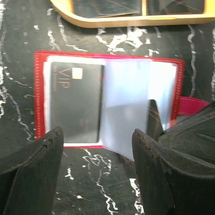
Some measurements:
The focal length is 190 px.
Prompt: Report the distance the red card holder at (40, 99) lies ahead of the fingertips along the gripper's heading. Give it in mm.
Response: Around 55 millimetres

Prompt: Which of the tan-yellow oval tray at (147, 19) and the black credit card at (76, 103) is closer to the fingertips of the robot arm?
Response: The black credit card

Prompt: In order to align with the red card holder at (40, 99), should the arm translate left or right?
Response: Left

